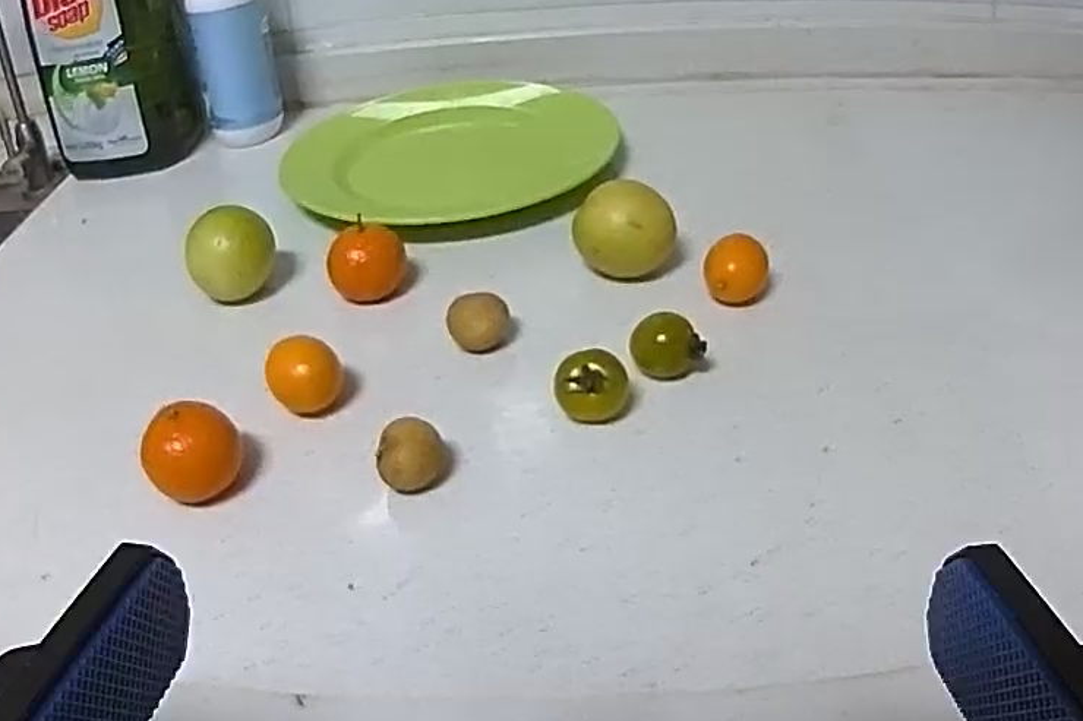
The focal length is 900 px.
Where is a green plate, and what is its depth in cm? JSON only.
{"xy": [476, 149], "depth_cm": 60.2}
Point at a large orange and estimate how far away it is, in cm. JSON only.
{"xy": [192, 452], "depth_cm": 32.1}
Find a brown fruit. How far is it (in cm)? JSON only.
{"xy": [411, 459], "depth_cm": 32.7}
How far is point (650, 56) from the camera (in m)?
0.696
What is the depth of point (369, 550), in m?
0.312
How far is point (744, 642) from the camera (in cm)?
26.8
